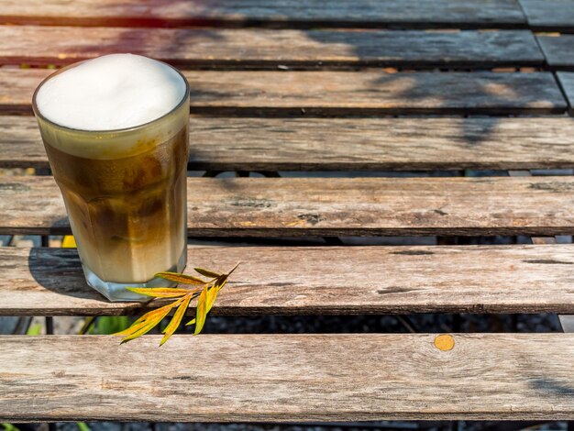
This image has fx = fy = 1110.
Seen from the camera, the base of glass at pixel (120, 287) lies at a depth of 69.9 centimeters.
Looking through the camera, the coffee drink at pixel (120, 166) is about 63.2 centimeters away.
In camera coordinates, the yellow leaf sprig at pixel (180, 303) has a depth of 69.0 centimeters.
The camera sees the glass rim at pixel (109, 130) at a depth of 61.4 centimeters.
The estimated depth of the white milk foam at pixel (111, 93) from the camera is 63.8 centimeters.
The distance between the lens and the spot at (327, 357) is 67.1 centimeters.
